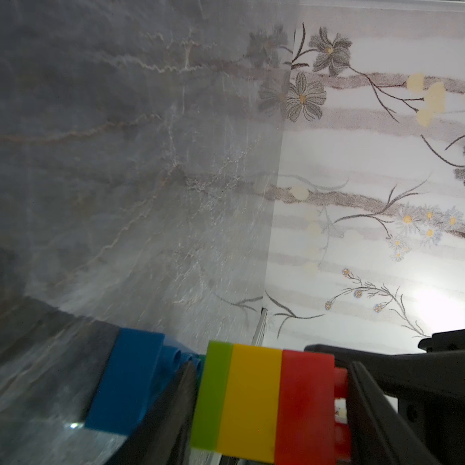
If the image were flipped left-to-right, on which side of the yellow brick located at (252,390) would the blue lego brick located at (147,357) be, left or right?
right

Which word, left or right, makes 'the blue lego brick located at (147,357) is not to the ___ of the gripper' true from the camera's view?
right

